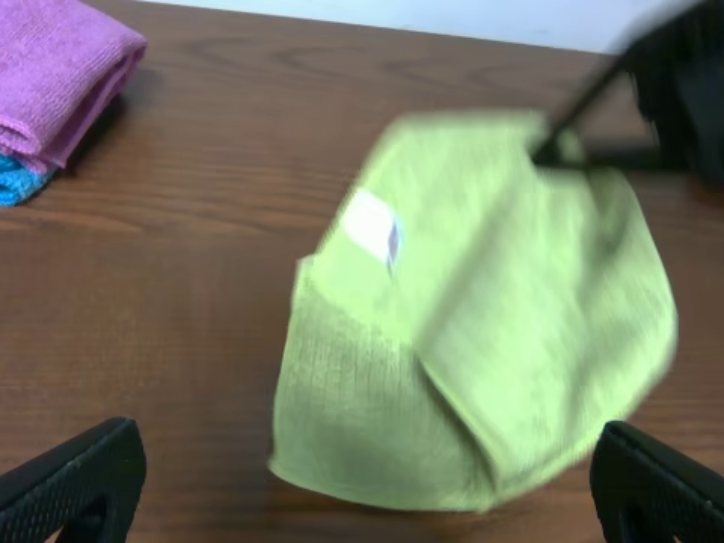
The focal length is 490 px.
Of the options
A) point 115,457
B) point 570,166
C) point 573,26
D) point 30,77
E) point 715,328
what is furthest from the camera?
point 573,26

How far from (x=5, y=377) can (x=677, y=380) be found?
353 millimetres

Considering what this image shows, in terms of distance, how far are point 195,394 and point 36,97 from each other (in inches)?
7.87

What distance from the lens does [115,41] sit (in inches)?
13.50

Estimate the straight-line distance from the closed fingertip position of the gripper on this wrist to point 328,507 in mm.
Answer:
131

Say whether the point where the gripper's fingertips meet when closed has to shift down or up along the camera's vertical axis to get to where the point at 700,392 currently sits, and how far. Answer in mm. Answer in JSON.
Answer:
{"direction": "down", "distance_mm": 36}

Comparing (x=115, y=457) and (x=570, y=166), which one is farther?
(x=570, y=166)

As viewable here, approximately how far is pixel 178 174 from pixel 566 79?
0.451 metres

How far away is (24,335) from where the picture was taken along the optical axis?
239 mm

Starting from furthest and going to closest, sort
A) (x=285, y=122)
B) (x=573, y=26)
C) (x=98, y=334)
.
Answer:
(x=573, y=26)
(x=285, y=122)
(x=98, y=334)

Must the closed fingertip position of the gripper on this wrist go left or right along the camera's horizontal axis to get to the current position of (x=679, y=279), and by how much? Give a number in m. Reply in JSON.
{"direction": "right", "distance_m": 0.227}

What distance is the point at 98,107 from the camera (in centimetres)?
33.6

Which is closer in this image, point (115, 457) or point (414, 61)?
point (115, 457)

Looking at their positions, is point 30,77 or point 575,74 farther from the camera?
point 575,74

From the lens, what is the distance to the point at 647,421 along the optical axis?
260 millimetres

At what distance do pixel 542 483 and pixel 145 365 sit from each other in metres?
0.197

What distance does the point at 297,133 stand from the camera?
0.395m

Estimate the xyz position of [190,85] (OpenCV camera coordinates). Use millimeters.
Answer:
(-147, -160, 420)

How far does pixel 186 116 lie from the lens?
387mm

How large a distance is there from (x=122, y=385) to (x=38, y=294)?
0.246 feet

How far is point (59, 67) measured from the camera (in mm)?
302

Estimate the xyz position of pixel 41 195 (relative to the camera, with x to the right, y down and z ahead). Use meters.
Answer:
(-0.200, -0.047, 0.304)

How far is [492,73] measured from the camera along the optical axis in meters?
0.536

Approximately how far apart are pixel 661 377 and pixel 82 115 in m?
0.397

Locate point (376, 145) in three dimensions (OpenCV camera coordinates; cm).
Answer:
(1.2, -10.3, 40.0)

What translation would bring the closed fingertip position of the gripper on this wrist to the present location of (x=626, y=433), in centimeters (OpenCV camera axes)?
(4.7, -0.5, -1.0)

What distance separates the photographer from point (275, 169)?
1.175 feet
